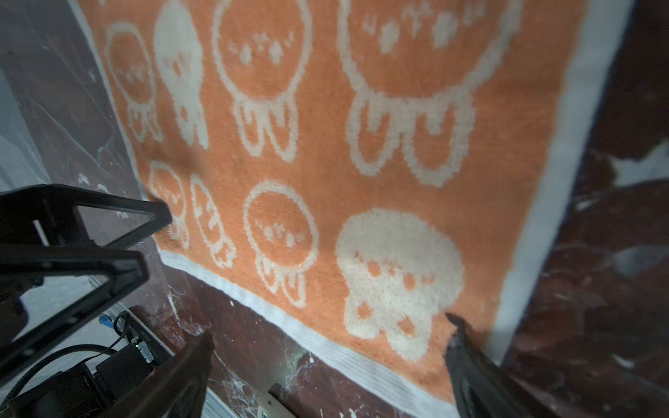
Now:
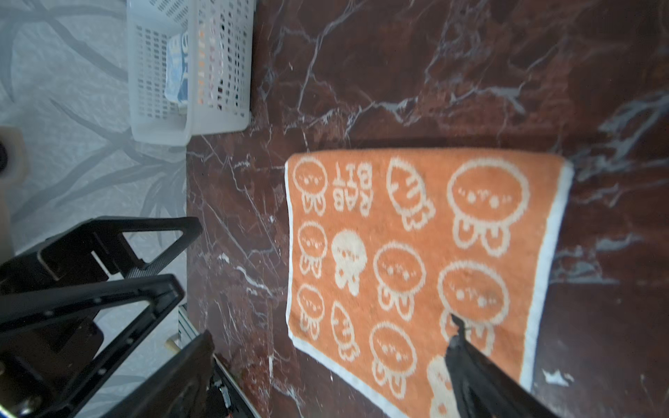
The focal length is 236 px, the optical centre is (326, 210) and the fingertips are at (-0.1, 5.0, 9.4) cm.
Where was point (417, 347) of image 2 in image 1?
[317, 212]
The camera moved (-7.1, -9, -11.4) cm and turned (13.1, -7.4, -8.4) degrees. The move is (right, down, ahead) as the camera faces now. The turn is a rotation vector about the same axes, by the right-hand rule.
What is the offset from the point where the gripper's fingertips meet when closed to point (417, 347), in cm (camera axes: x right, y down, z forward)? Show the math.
In image 1: (317, 212)
Lens distortion: small, but non-square pixels can throw off triangulation
Estimated depth ~ 21.7 cm
Right of the camera ~ 8.5 cm
Down from the camera ~ 11.9 cm
From the fingertips = (right, down, depth) - fingertips = (8.5, 11.9, 21.7) - (-0.1, 5.0, 9.4) = (8.6, 6.9, 12.3) cm
Between the fingers? no
